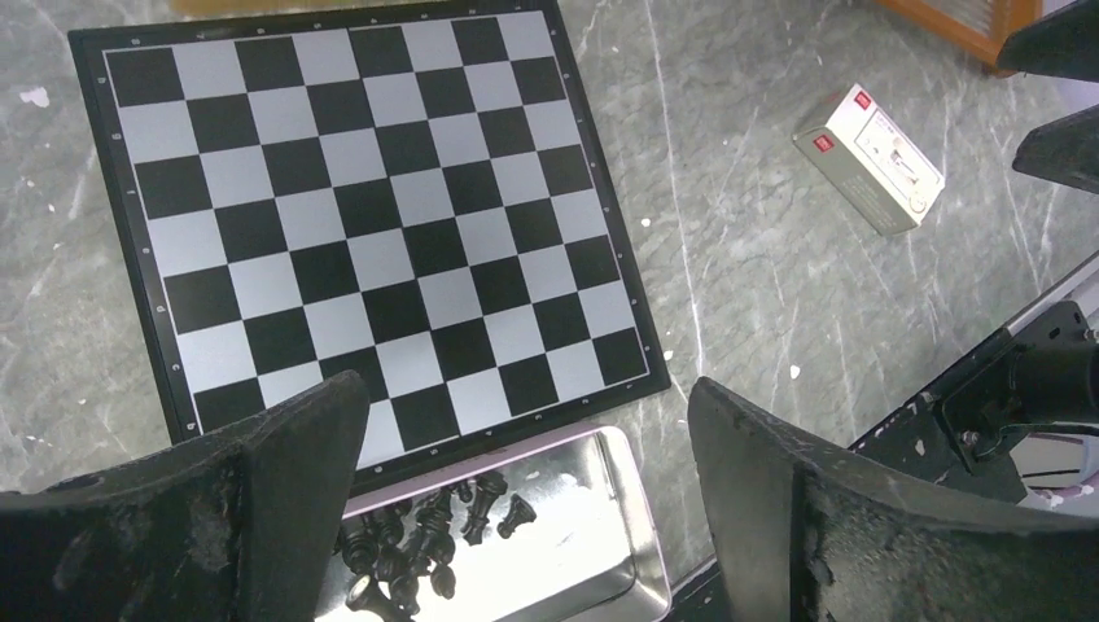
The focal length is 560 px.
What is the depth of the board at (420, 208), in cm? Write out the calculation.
Real size: about 28.2 cm
Edges: (134, 283), (604, 161)
Size in pixels = sqrt((604 - 134)^2 + (283 - 161)^2) = 486 px
Distance from the camera = focal length * real size / size in pixels = 560 * 28.2 / 486 = 32.5 cm
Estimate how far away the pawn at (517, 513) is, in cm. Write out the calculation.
Real size: about 2.5 cm
Edges: (498, 533), (528, 502)
Size in pixels = sqrt((528 - 498)^2 + (533 - 502)^2) = 43 px
Distance from the camera = focal length * real size / size in pixels = 560 * 2.5 / 43 = 32.6 cm
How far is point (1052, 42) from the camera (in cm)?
21.3
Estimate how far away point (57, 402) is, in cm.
28.5
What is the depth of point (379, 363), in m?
0.32
